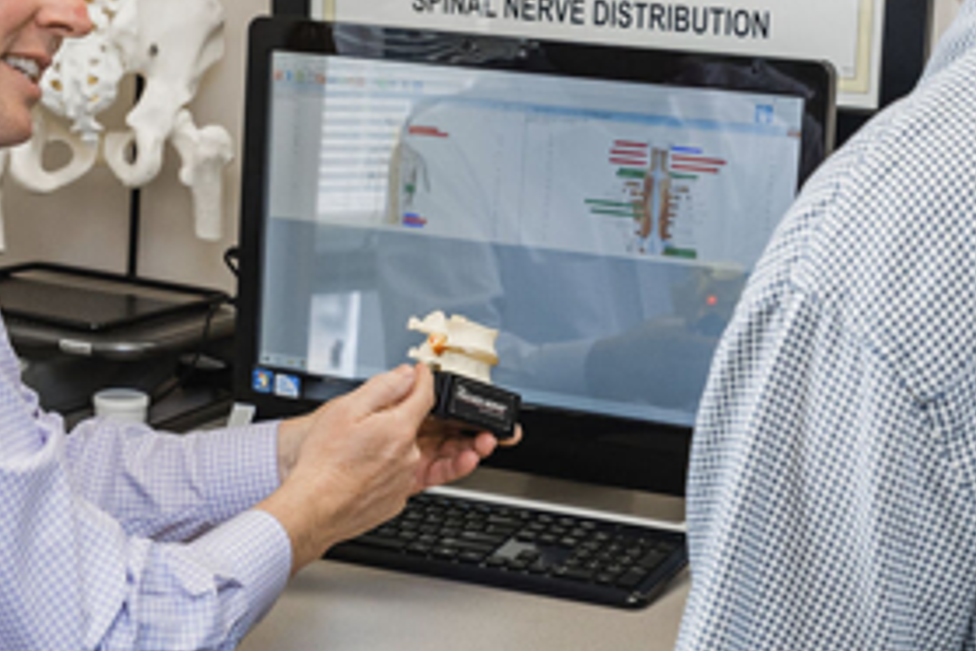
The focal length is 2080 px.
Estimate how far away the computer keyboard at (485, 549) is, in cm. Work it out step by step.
Opposite edges: (361, 534), (674, 583)
True span ≈ 27.4 cm
Span in the image = √((674 − 361)² + (583 − 534)²) = 317 px
Distance = focal length × true span ÷ span in the image = 2080 × 27.4 ÷ 317 = 179.8 cm
